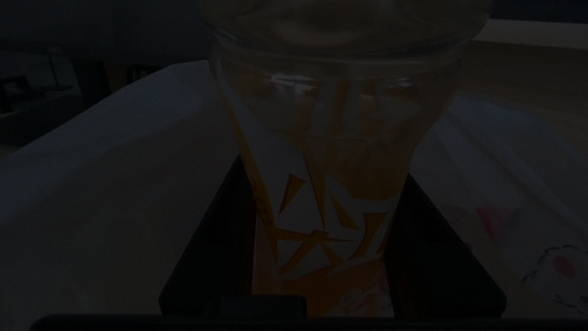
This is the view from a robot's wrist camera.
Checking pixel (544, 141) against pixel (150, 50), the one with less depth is pixel (544, 141).
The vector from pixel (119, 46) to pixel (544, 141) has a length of 0.444 m.
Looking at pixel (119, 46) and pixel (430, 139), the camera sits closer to pixel (430, 139).
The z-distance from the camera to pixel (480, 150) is 0.192 m.
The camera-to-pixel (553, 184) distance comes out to 0.174 m.
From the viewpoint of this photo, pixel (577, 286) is 0.164 m away.
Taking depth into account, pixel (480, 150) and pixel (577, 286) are 0.089 m apart.
